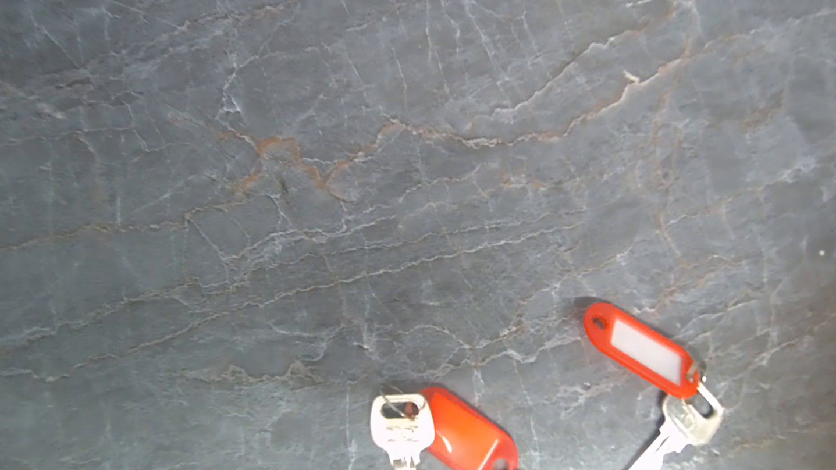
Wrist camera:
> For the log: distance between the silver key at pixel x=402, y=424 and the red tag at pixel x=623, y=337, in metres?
They're about 0.091 m apart.
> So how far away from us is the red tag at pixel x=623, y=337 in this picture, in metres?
Somewhere near 0.152 m.
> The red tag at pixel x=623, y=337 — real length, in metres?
Looks like 0.049 m.
